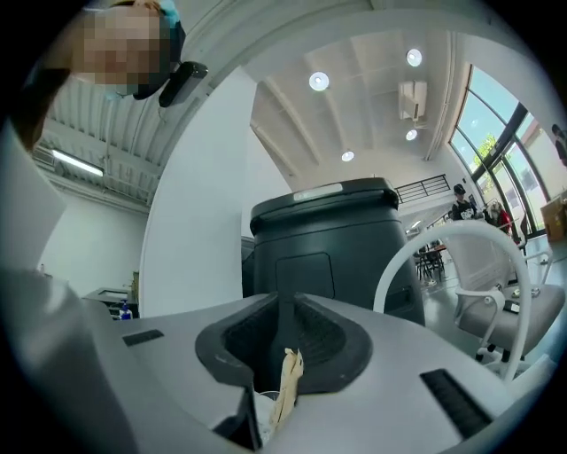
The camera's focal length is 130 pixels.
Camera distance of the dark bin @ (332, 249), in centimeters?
34.5 centimeters
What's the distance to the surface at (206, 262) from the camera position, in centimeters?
28.7 centimeters
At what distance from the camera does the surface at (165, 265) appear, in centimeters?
20.4 centimeters
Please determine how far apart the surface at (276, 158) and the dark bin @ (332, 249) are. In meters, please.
5.889 meters
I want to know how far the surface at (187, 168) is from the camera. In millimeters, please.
283 millimeters
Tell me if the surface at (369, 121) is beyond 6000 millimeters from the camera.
nope
